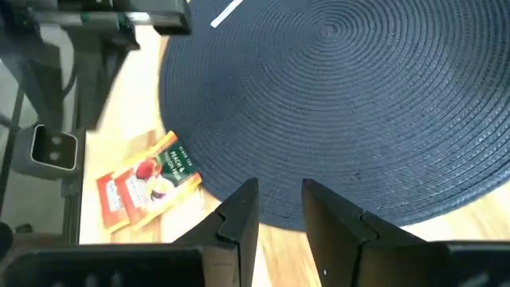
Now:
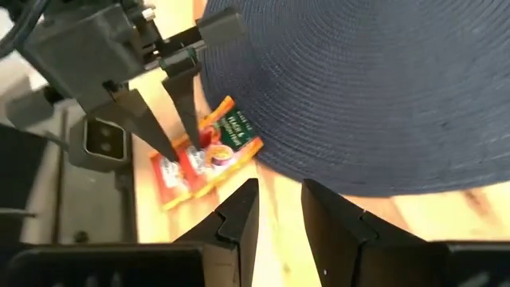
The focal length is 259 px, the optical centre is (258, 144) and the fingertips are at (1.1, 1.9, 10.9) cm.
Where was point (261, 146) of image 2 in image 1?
[200, 182]
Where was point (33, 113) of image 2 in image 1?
out of view
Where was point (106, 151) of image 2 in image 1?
[54, 161]
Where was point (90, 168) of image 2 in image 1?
[35, 175]
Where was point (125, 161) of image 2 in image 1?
[75, 170]
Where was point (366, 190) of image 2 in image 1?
[288, 224]
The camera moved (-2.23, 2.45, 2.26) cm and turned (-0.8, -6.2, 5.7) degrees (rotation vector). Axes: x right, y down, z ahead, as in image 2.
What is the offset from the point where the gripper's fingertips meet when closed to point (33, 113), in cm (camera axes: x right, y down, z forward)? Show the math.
Same point in image 1: out of view, so can't triangulate
Depth by eye ≈ 18.0 cm
Right of the camera ≈ -16.0 cm
Down from the camera ≈ -2.2 cm
From the fingertips = (right, down, depth) - fingertips = (-16.0, -2.2, 18.0) - (1.1, 1.9, 10.9) = (-17.1, -4.1, 7.1) cm
Between the fingers? no
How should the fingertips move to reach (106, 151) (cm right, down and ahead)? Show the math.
Same point in image 1: (54, 161)
Lens distortion: small
With the camera's turn undone = (54, 161) rotated by (0.8, 6.2, -5.7) degrees = (98, 174)
Disparity in y = 174 - 151 = 23 px
Pixels from centre = 174 - 144 = 30 px
Depth = (focal length · move down - pixels from centre · move ahead) / disparity = (259 · 2.45 - 30 · 2.26) / 23 = (634.55 - 67.8) / 23 = 566.75 / 23 = 24.6 cm
Right of the camera ≈ -14.6 cm
Down from the camera ≈ 0.7 cm
From the fingertips = (right, down, depth) - fingertips = (-14.6, 0.7, 24.6) - (1.1, 1.9, 10.9) = (-15.7, -1.2, 13.7) cm
Between the fingers? no
